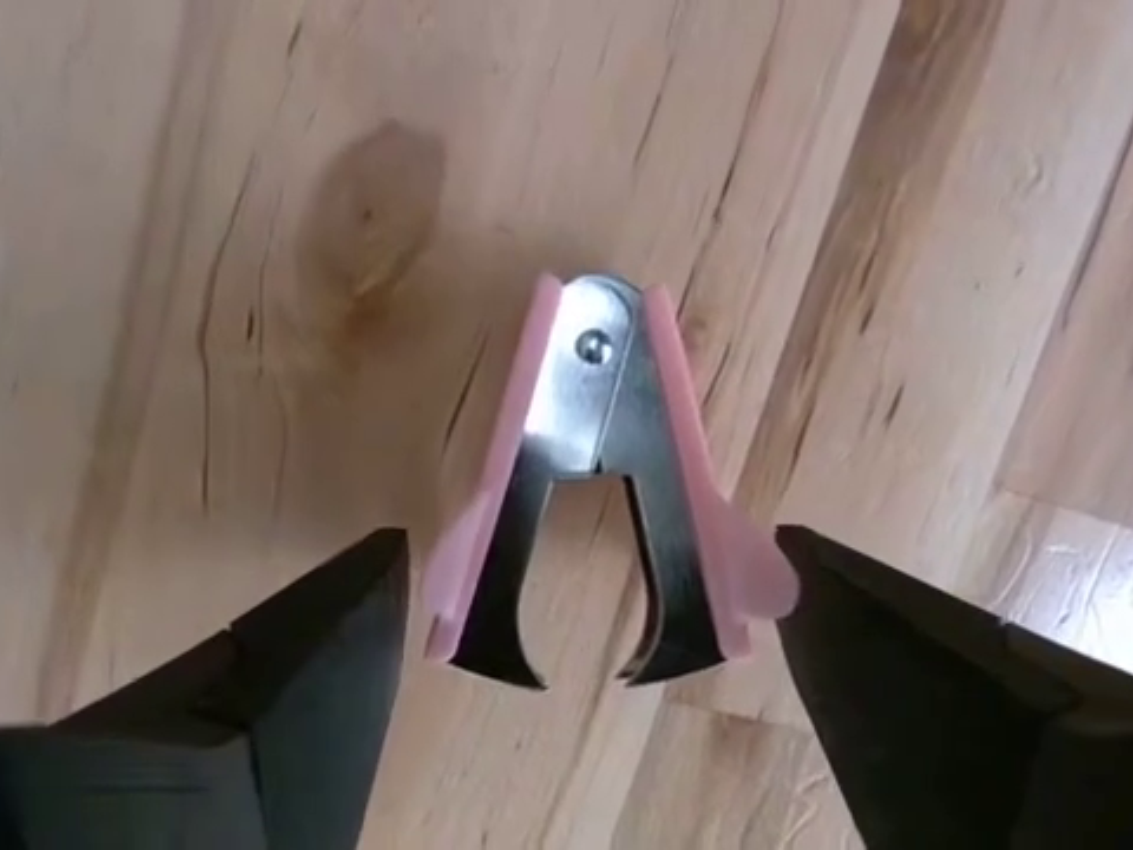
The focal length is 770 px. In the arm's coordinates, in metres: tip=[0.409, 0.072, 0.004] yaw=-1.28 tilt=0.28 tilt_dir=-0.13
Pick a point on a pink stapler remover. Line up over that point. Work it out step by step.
Pink stapler remover: pixel (600, 409)
Spot straight below the gripper: (584, 539)
Error right in the image ≈ -0.001 m
Error up in the image ≈ 0.021 m
Image right, in the arm's axes = (cos(yaw), sin(yaw)) = (cos(-1.28), sin(-1.28)) = (0.287, -0.958)
Image up, in the arm's axes = (-sin(yaw), cos(yaw)) = (0.958, 0.287)
Move = error right × image right + error up × image up = -0.001 × (0.287, -0.958) + 0.021 × (0.958, 0.287) = (0.020, 0.007) m
Goal = tip + move = (0.409, 0.072) + (0.020, 0.007) = (0.429, 0.079) m
Distance to move = √(0.020² + 0.007²) = 0.021 m
Lined up before the move (within 0.02 m)? 0.021 ≥ 0.02, so no
